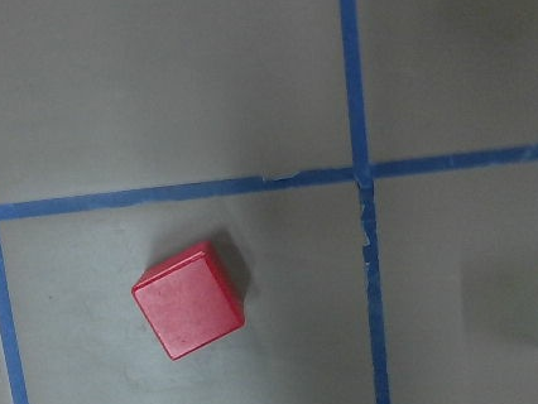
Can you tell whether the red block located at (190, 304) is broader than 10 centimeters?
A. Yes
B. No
B
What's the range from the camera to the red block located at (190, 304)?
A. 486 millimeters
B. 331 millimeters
B
